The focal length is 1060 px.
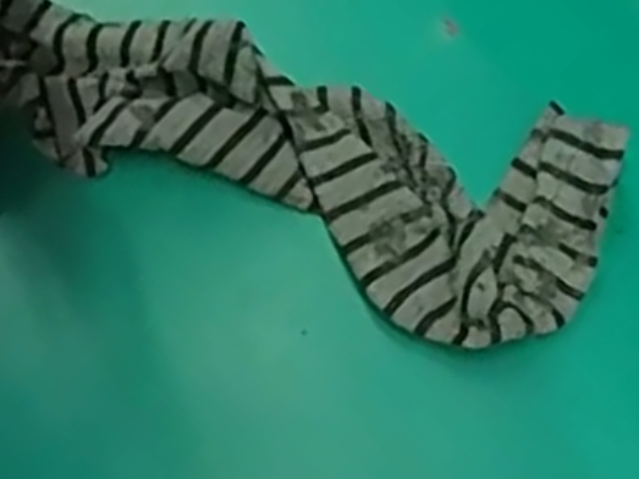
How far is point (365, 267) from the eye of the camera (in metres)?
0.320

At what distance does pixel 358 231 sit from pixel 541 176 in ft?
0.202

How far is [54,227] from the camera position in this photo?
35.9 cm

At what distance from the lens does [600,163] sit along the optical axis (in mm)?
322

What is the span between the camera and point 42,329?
37.2 centimetres

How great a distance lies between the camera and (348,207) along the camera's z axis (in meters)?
0.323

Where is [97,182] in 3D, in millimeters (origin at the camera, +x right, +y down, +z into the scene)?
(-73, -18, 354)

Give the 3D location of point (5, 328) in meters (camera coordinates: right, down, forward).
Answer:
(-0.109, 0.031, 0.371)

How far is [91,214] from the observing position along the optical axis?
359 millimetres

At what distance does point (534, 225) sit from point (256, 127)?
95 millimetres

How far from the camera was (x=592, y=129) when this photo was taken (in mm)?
328

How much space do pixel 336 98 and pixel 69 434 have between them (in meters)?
0.153

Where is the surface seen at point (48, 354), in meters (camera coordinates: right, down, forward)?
(-0.095, 0.041, 0.374)

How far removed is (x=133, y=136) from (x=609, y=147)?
146mm

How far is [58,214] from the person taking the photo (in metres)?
0.358

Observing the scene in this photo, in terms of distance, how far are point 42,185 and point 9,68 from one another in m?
0.038

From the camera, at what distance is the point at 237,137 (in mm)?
341
